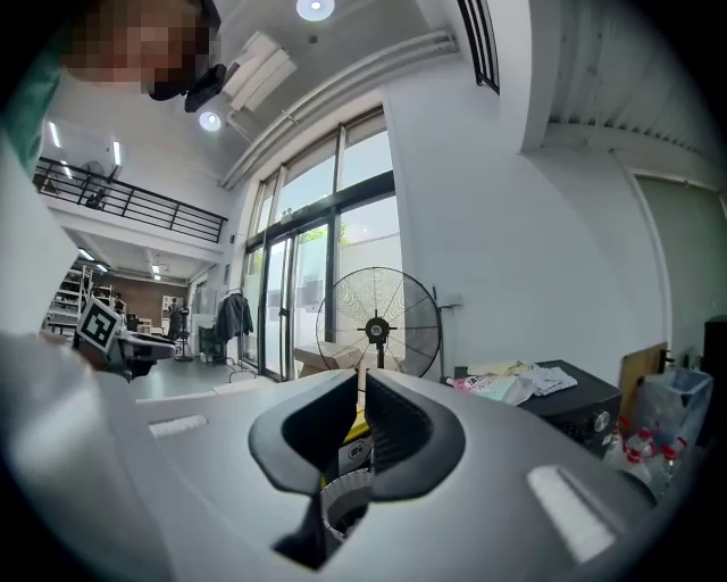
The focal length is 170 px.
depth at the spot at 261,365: 2.677 meters
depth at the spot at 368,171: 2.100 meters
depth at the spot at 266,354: 2.743 meters
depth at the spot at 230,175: 3.548 meters
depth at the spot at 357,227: 2.125 meters
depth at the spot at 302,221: 2.567 meters
